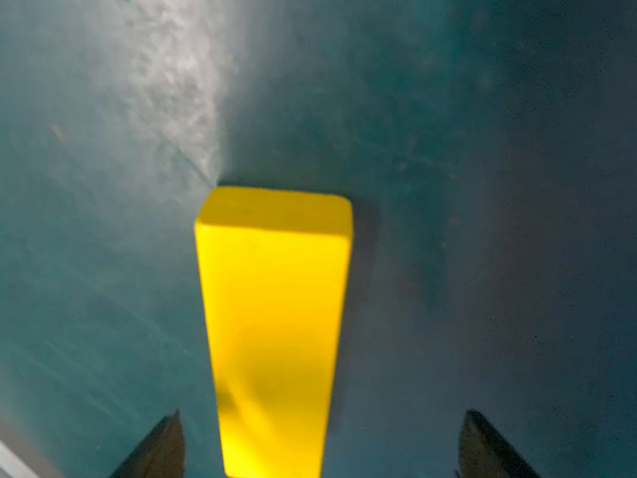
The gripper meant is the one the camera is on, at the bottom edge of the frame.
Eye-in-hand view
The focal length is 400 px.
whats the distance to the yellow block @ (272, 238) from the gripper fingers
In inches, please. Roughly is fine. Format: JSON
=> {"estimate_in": 2}
